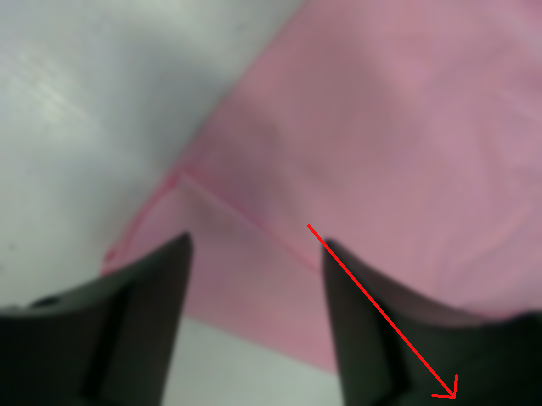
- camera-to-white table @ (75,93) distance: 169 mm.
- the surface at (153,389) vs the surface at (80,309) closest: The surface at (80,309).
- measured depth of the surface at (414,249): 310 mm.
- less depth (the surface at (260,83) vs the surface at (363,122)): The surface at (260,83).
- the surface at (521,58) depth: 253 mm.
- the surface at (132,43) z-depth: 168 mm.
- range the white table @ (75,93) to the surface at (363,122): 177 mm.
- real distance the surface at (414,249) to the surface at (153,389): 269 mm.
